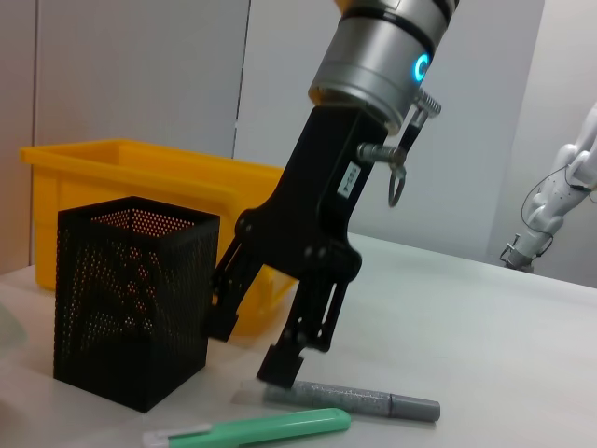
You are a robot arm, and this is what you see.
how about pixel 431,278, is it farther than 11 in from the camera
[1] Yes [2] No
1
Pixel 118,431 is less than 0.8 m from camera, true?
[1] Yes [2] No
1
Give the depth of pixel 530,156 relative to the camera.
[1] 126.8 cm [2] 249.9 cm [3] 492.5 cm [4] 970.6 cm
2
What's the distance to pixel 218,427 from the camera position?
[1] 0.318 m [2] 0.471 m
1
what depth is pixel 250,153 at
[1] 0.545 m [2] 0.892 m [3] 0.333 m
2
